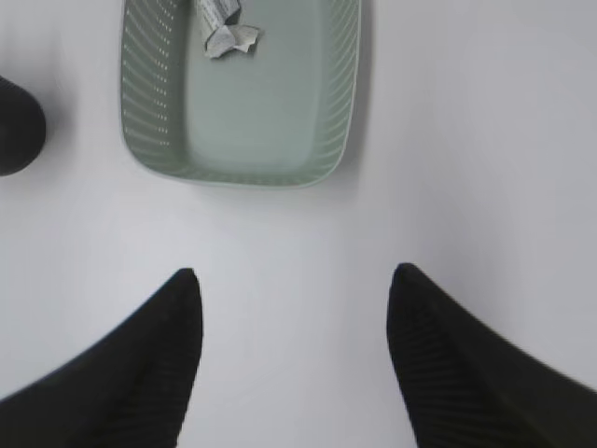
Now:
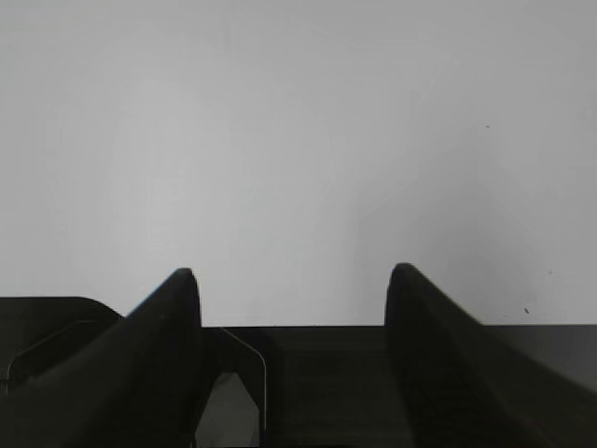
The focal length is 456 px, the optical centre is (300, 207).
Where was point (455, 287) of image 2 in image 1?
out of view
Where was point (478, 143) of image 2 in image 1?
out of view
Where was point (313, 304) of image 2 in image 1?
out of view
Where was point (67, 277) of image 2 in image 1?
out of view
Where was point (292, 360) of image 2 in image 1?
out of view
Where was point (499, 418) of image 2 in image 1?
on the gripper
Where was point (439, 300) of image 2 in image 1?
on the gripper
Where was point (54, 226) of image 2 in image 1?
out of view
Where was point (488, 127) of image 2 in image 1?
out of view
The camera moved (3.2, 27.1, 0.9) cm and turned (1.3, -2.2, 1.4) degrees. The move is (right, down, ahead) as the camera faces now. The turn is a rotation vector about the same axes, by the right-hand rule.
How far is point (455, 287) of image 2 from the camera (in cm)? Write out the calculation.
Same point in image 1: out of view, so can't triangulate
Depth by eye ≈ 35.0 cm
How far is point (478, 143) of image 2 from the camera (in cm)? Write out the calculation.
Same point in image 1: out of view, so can't triangulate
Depth by eye ≈ 35.6 cm
